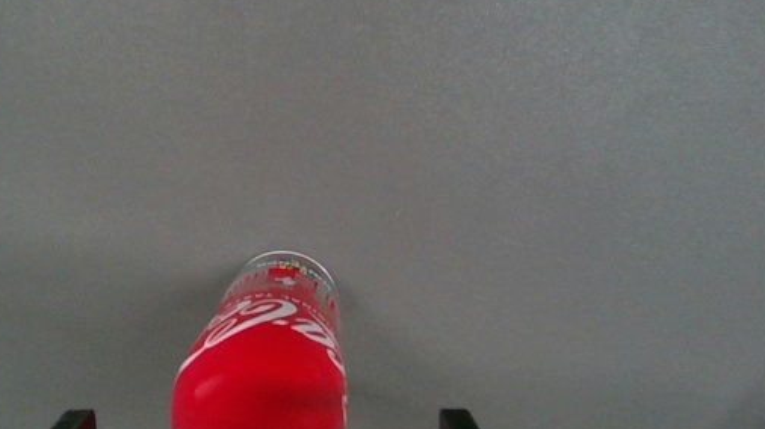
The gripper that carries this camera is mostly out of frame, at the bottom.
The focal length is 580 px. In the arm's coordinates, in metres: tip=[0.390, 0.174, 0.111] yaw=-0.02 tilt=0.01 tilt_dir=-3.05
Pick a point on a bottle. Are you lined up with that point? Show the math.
Bottle: pixel (259, 387)
Going straight down, the gripper lands at: (262, 421)
Gap right in the image ≈ 0.001 m
Gap up in the image ≈ 0.012 m
Image right, in the arm's axes = (cos(yaw), sin(yaw)) = (cos(-0.02), sin(-0.02)) = (1.000, -0.020)
Image up, in the arm's axes = (-sin(yaw), cos(yaw)) = (0.020, 1.000)
Move = gap right * image right + gap up * image up = 0.001 * (1.000, -0.020) + 0.012 * (0.020, 1.000) = (0.001, 0.012) m
New position = tip + move = (0.390, 0.174) + (0.001, 0.012) = (0.391, 0.186) m
Distance to move = sqrt(0.001^2 + 0.012^2) = 0.012 m
Lined up (within 0.02 m)? 0.012 < 0.02, so yes
